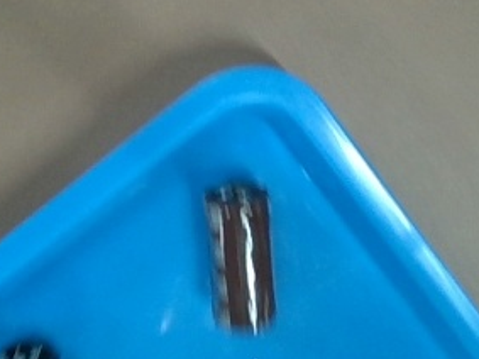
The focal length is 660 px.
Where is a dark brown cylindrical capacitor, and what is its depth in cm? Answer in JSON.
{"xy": [237, 209], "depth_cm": 27.9}
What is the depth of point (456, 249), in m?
0.319
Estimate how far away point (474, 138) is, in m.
0.303
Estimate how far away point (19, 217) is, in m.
0.310
